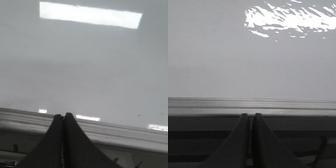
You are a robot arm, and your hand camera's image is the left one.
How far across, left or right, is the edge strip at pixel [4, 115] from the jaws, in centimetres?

5.7 centimetres left

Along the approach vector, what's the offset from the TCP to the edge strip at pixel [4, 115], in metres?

0.044 metres

